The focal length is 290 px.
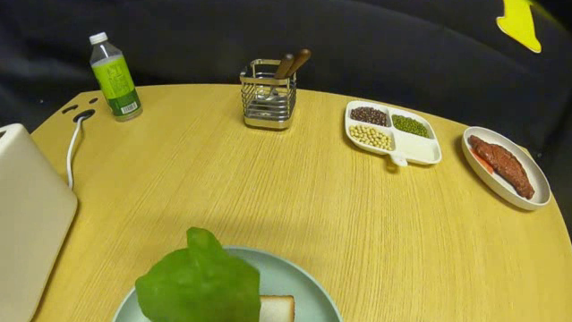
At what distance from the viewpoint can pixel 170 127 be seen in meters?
0.50

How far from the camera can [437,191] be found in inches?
15.15

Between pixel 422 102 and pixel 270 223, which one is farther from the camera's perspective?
pixel 422 102

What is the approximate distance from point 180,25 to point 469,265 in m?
0.72

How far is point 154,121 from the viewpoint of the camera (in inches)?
20.53

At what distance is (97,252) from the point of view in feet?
0.88

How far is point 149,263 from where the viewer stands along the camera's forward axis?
0.860 ft

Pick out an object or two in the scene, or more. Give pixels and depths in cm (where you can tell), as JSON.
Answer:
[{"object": "round wooden table", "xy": [448, 259], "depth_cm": 29.0}, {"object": "leafy greens", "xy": [201, 294]}, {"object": "green-labelled bottle", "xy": [115, 80], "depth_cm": 46.3}]

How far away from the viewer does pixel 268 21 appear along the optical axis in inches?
21.99

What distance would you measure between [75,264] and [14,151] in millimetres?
167

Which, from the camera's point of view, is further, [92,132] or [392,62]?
[392,62]

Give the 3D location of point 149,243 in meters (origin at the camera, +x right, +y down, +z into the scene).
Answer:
(-0.149, 0.100, 0.284)

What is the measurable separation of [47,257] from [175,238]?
156mm

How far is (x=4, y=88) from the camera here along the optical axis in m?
0.60

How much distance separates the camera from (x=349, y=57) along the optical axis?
0.59 meters

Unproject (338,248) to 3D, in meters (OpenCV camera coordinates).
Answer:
(0.059, 0.102, 0.296)

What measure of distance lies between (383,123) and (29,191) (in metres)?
0.52

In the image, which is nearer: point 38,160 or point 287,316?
point 287,316
